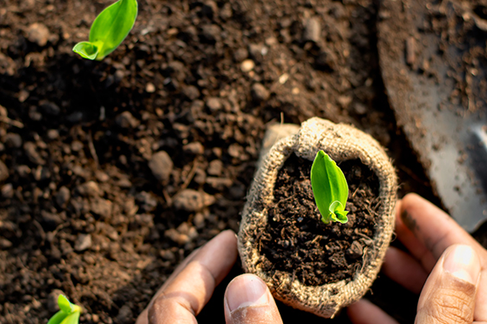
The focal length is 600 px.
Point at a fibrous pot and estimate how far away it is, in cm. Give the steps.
Location: (300, 226)
Opposite edges: (307, 309), (327, 121)
Size in the image = √((327 - 307)² + (309 - 121)²) = 189 px
Actual size ≈ 7.1 cm
Depth = focal length · actual size / size in the image = 600 · 7.1 / 189 = 22.5 cm
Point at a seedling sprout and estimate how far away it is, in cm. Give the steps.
Location: (329, 188)
Opposite edges: (320, 150), (336, 222)
Size in the image = √((336 - 320)² + (222 - 150)²) = 74 px
Actual size ≈ 2.5 cm
Depth = focal length · actual size / size in the image = 600 · 2.5 / 74 = 20.3 cm
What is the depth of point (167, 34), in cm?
27.5
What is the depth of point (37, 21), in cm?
27.6
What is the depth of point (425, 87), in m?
0.280
